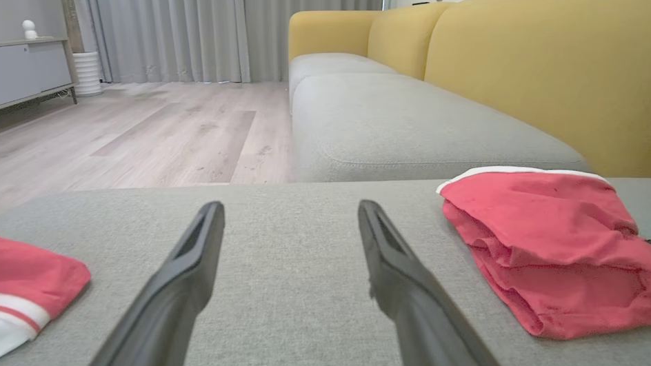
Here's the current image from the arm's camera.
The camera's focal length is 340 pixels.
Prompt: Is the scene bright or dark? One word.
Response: Bright

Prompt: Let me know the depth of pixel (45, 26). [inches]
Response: roughly 100.1 in

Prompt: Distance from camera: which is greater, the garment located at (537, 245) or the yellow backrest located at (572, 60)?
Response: the yellow backrest

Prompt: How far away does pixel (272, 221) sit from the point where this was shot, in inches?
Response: roughly 13.5 in

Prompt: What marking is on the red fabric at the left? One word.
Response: Stripes

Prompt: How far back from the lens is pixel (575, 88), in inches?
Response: roughly 31.6 in

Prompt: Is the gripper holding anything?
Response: No, the gripper is empty.

